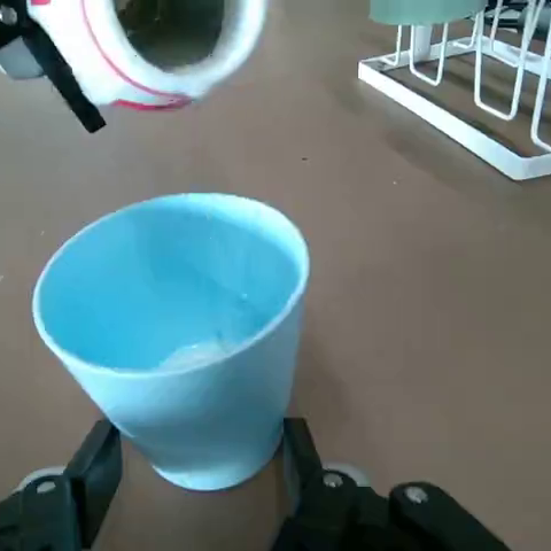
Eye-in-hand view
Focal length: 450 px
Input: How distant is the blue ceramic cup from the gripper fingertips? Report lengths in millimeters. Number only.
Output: 48
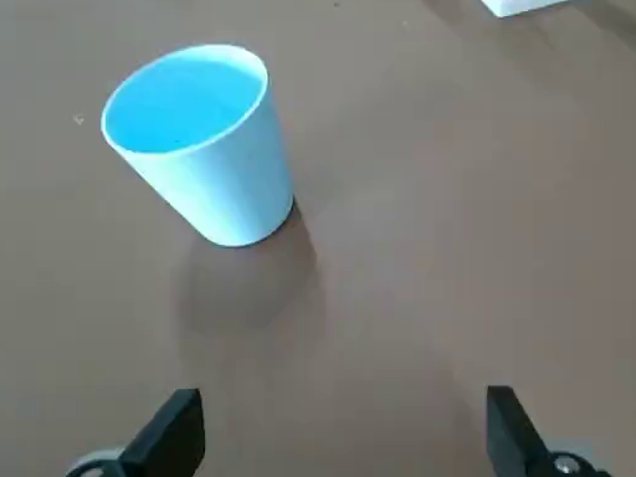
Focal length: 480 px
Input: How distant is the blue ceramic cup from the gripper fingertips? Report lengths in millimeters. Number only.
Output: 176
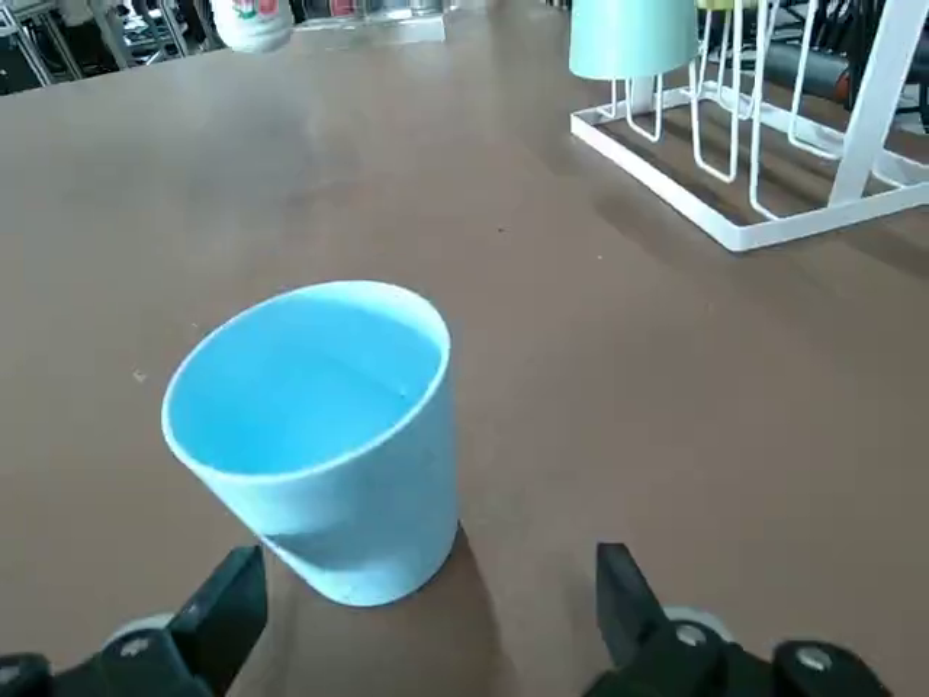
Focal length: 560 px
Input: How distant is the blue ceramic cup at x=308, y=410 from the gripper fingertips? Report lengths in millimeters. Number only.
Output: 68
